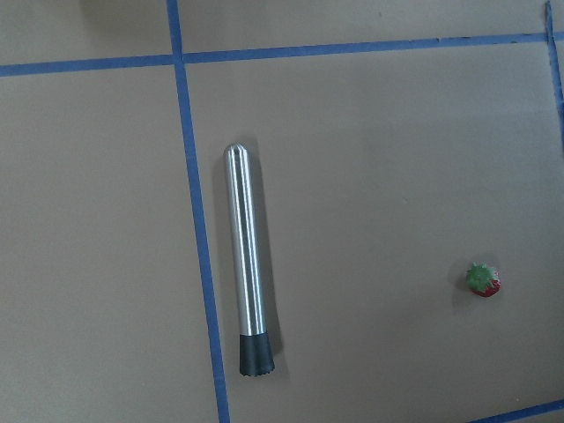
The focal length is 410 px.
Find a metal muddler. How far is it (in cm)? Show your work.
Position in the image: (256, 354)
Opposite edges: (241, 145), (257, 374)
Size in pixels = √((257 - 241)² + (374 - 145)²) = 230 px
True size ≈ 20.7 cm
Depth = focal length · true size / size in pixels = 410 · 20.7 / 230 = 36.9 cm
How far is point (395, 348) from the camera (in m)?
0.409
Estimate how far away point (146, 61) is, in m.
0.379
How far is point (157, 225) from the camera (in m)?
0.377
